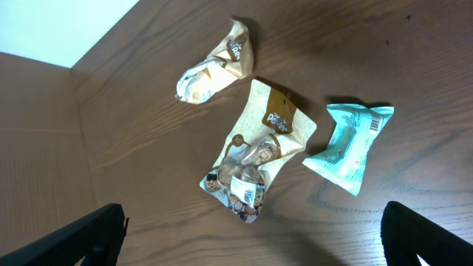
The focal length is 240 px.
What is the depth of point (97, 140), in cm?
67.4
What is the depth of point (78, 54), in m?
0.707
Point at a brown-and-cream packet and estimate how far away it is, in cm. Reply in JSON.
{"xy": [258, 151], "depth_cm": 39.1}
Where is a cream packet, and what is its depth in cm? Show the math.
Pixel: (211, 66)
Edge pixels: (190, 103), (249, 37)
Size in the image = √((249 - 190)² + (103 - 37)²) = 89 px
Actual size ≈ 16.2 cm
Depth = focal length × actual size / size in the image = 240 × 16.2 / 89 = 43.7 cm
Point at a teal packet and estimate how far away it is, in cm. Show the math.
Pixel: (348, 144)
Edge pixels: (329, 180), (362, 105)
Size in the image = √((362 - 329)² + (180 - 105)²) = 82 px
Actual size ≈ 11.4 cm
Depth = focal length × actual size / size in the image = 240 × 11.4 / 82 = 33.4 cm
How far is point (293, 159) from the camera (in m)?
0.398
